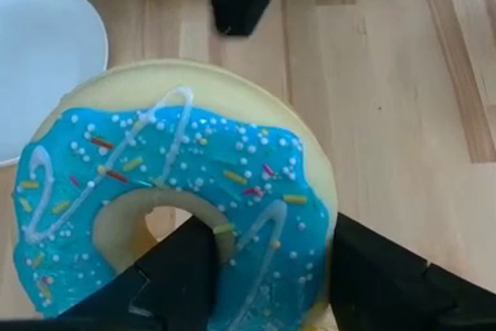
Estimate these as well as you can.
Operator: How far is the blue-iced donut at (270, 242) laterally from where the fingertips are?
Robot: Left: 0.3 centimeters.
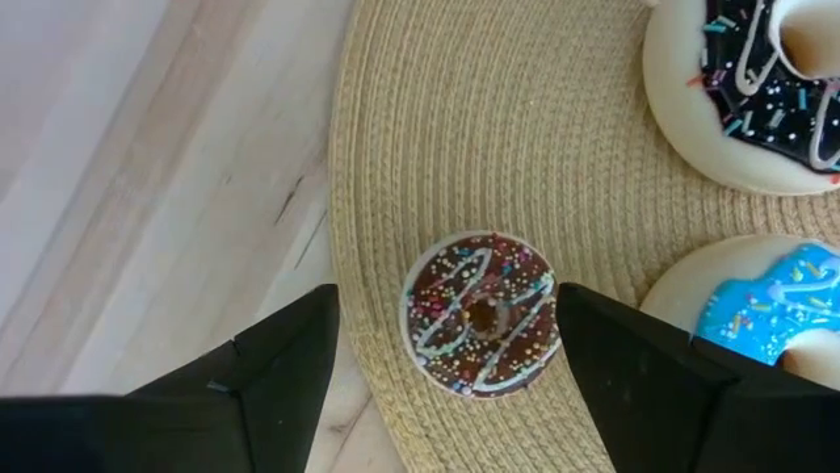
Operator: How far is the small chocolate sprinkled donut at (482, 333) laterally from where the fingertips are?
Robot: Right: 0.7 centimeters.
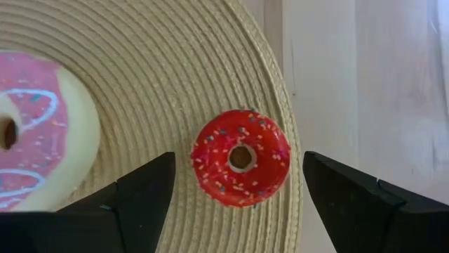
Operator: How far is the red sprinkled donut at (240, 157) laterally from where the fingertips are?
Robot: Left: 0.2 centimeters.
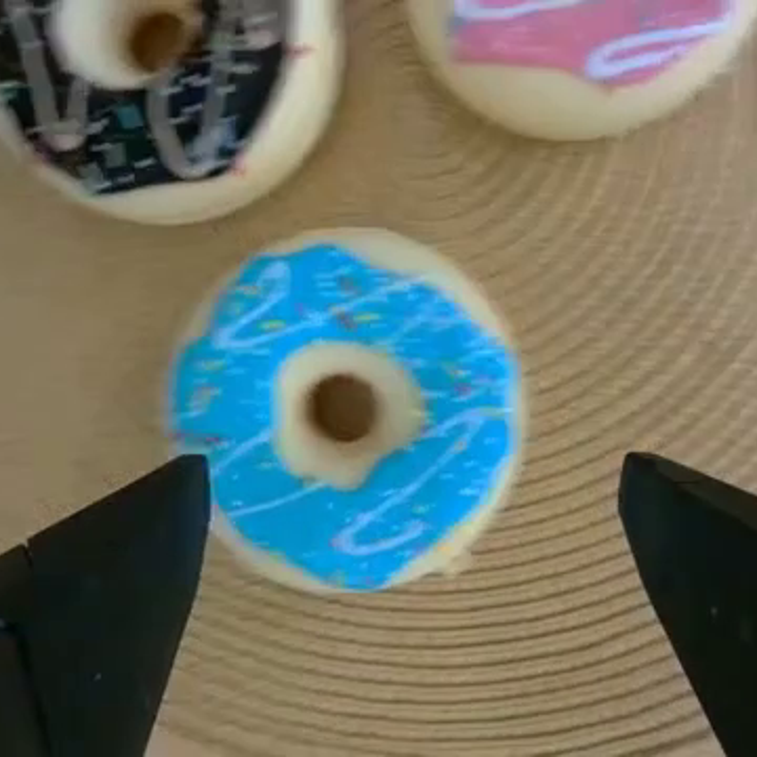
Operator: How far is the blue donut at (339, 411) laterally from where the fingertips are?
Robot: Left: 1.7 centimeters.
